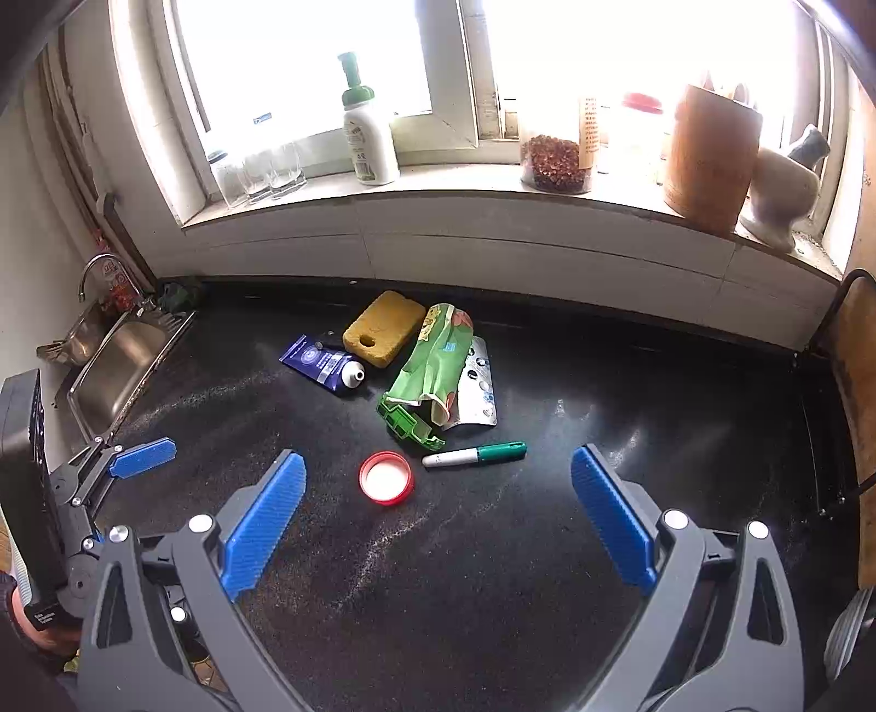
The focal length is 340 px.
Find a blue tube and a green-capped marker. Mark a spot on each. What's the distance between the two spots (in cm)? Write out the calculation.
Blue tube: pixel (323, 364), depth ≈ 40.9 cm
Green-capped marker: pixel (476, 454), depth ≈ 30.7 cm
Difference across the image ≈ 20.0 cm
Depth difference = 40.9 - 30.7 = 10.2 cm
Straight-line distance = √(difference across the image² + depth difference²) = √(20.0² + 10.2²) = 22.5 cm
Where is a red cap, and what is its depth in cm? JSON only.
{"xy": [385, 476], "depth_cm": 31.2}
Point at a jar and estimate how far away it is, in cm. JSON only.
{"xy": [555, 158], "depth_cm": 28.2}
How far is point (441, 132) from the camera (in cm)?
34.5
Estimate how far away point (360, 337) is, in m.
0.389
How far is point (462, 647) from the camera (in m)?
0.202
